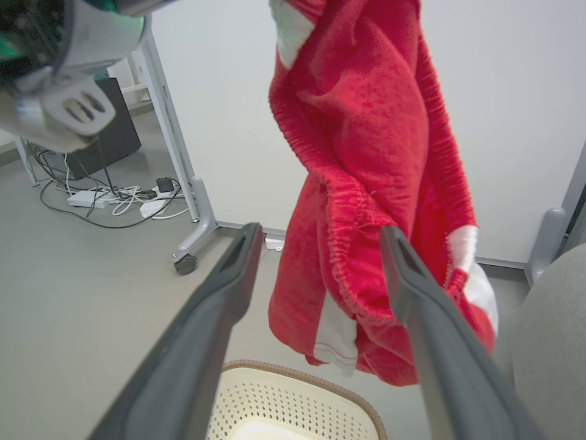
Is the separation between the garment located at (362,153) and the camera under 0.2 meters? Answer yes or no.
yes
So how far away from us is the spot at (222,76) in this picture? Measure in metres.
0.741
The spot at (259,29): how much farther than the spot at (549,135)? Measure in metres.
0.126
Work out how far the spot at (334,38) is from the camera's viewpoint. Measure in metres.
0.107
